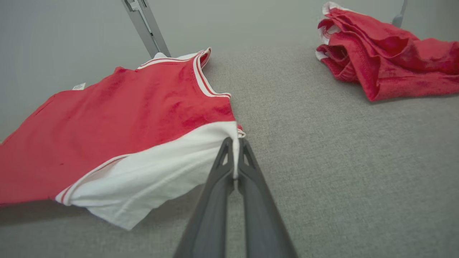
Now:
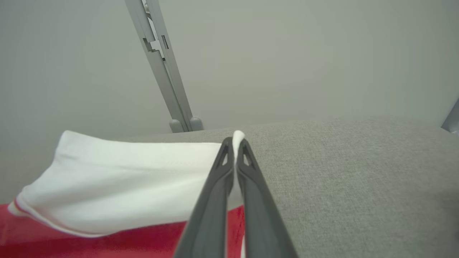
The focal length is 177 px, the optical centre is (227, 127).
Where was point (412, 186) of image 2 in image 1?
[301, 47]
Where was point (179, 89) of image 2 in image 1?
[160, 42]
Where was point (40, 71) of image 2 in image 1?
[38, 43]
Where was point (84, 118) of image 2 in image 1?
[83, 82]
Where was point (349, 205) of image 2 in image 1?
[263, 58]
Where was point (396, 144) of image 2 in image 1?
[301, 35]
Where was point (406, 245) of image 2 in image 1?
[287, 63]
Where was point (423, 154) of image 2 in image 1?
[315, 35]
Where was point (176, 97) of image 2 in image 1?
[159, 51]
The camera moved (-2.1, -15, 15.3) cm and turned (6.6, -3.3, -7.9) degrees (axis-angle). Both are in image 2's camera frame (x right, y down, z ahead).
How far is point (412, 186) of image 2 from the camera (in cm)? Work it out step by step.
Match in image 1: (301, 47)
Lens distortion: too large to triangulate
Estimated depth ≈ 17.1 cm
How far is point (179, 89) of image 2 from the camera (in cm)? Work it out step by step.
Match in image 1: (160, 42)
Lens distortion: small
Corrected for the turn = (160, 42) rotated by (-6.6, 3.3, 7.9) degrees = (184, 60)
Shift in y = 60 - 89 = -29 px
Pixels from centre = 60 - 127 = -67 px
Depth = (focal length * move down - pixels from centre * move ahead) / shift = (177 * (-15) - (-67) * 15.3) / (-29) = (-2655 - (-1025.1)) / (-29) = -1629.9 / (-29) = 56.2 cm
